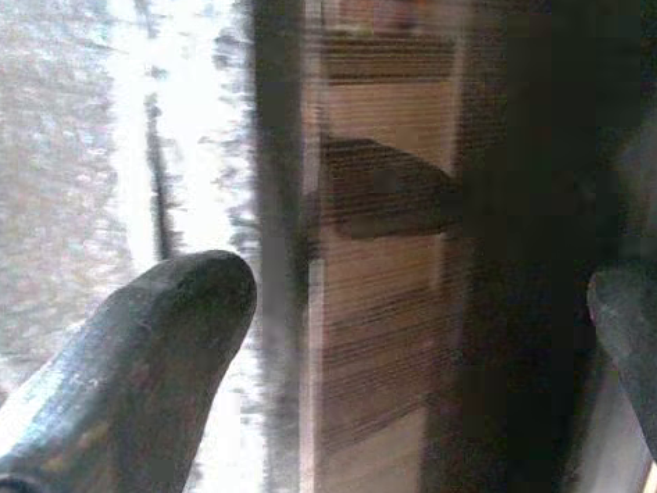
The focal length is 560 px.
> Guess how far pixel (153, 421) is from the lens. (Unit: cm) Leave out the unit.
6.6
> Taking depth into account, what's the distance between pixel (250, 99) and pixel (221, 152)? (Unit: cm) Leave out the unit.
1.4
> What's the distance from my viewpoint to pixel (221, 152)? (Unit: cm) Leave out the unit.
11.2
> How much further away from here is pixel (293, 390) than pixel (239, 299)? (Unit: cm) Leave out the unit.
2.5
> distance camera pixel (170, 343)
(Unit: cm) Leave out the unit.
7.3
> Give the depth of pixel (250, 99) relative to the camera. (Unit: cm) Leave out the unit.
10.2
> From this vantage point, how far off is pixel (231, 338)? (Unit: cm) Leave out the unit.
9.1
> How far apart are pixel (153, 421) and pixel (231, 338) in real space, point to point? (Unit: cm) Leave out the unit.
2.5
